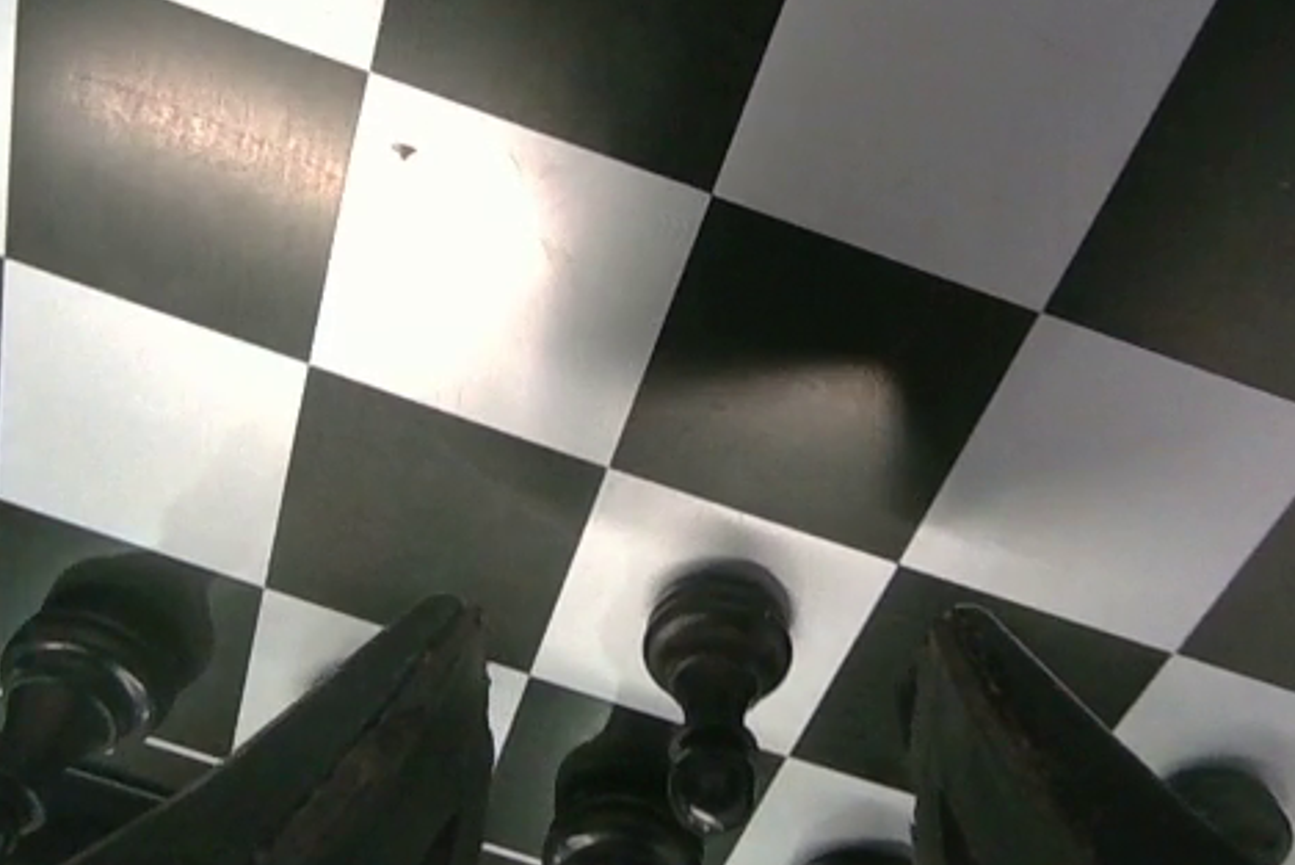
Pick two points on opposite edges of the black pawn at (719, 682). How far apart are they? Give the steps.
Actual size ≈ 2.5 cm
Endpoints: (712, 568), (730, 830)
Apparent size = √((730 − 712)² + (830 − 568)²) = 263 px
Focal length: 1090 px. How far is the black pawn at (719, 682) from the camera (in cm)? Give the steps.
Distance = focal length × actual size / apparent size = 1090 × 2.5 / 263 = 10.4 cm
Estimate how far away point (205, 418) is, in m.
0.112
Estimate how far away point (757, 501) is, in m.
0.110
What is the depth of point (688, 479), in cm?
10.9
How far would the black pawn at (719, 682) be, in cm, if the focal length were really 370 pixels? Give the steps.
Distance = focal length × actual size / apparent size = 370 × 2.5 / 263 = 3.5 cm
